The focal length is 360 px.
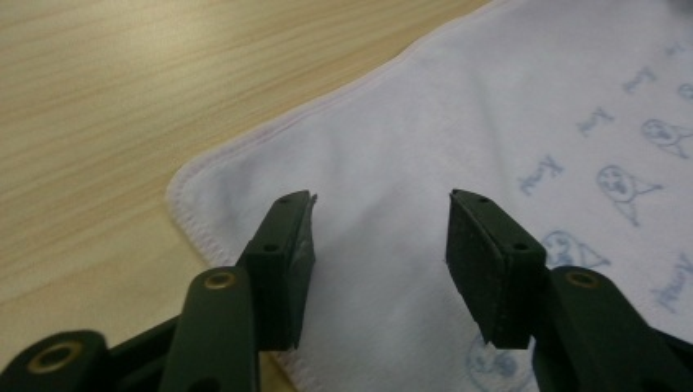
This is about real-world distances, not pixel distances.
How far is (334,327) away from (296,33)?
0.445 feet

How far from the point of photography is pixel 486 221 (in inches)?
3.21

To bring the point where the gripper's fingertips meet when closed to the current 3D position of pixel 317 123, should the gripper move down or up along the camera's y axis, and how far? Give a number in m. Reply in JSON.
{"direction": "up", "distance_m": 0.038}

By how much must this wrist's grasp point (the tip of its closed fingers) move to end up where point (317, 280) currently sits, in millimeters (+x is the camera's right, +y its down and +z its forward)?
(-19, 20, 3)

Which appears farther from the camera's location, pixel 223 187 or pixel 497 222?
pixel 223 187

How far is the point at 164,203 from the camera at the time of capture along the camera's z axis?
0.117m

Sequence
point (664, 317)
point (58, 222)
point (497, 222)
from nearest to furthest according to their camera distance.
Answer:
point (497, 222) < point (58, 222) < point (664, 317)

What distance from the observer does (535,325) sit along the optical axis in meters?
0.071

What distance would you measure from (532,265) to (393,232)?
65 millimetres

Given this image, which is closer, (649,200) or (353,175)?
(353,175)

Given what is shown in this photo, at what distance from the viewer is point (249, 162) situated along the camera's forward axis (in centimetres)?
13.1

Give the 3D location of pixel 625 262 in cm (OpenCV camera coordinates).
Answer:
(11.6, 2.7, 14.7)

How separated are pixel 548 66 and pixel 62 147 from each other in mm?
236

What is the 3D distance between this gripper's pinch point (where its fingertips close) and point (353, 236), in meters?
0.016

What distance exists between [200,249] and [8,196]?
0.198 ft

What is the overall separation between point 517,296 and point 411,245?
0.193 feet

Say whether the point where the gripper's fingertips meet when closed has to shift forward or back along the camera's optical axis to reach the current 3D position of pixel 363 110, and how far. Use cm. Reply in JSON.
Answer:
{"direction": "forward", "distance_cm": 4.2}

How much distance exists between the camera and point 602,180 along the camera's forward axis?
0.564 feet

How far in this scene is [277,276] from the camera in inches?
2.80

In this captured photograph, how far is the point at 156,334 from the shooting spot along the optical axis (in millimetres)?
64

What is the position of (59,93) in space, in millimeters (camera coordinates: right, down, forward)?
(-106, -38, 130)

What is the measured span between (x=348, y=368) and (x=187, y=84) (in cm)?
12.3

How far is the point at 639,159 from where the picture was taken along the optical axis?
0.182 metres

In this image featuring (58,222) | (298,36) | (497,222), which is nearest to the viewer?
(497,222)

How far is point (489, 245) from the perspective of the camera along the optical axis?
7.4 cm

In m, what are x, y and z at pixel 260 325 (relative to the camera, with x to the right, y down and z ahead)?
(-0.018, 0.027, 0.074)

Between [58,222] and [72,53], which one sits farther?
[72,53]
